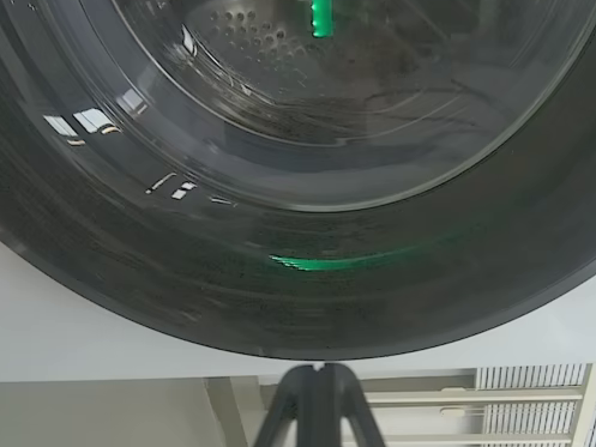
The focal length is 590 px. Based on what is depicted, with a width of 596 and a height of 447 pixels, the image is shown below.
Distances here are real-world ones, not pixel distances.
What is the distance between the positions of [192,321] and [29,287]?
12.7 centimetres

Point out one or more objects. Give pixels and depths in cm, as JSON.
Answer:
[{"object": "door", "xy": [317, 108], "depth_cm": 40.7}]

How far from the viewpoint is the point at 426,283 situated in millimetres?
387

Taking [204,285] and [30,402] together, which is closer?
[204,285]

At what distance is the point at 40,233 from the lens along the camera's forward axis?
38.4cm

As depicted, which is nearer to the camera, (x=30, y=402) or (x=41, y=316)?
(x=41, y=316)

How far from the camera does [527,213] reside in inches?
14.37

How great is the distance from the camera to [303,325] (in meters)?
0.394

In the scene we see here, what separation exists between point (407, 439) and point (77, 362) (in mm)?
1423

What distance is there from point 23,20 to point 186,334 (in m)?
0.213

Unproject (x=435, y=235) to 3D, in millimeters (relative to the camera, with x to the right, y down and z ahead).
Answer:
(92, 9, 390)

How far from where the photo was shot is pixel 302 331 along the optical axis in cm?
39.3

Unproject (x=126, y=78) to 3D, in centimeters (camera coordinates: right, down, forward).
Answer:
(-10.7, -9.0, 39.1)

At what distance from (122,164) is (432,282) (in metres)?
0.219

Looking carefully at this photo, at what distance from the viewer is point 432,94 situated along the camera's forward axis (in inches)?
15.44

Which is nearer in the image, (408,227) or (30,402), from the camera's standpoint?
(408,227)

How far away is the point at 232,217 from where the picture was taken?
1.337 ft

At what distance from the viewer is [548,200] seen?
1.172 ft
